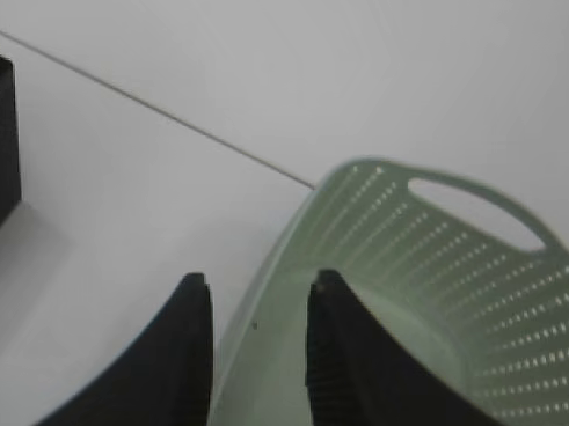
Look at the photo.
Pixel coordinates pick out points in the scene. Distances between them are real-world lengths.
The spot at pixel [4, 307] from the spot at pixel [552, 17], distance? They're about 47.9 cm apart.
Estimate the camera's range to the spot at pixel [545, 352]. Around 27.4 cm.
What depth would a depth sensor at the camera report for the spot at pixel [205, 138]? Estimated at 32.6 cm.
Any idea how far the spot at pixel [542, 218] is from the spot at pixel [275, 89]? Roughly 19.7 cm in a straight line.
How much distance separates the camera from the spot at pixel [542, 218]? 38.8 cm from the camera.
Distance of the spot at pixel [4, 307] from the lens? Its depth is about 25.2 cm.
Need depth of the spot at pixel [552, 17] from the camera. I'd say 49.4 cm.
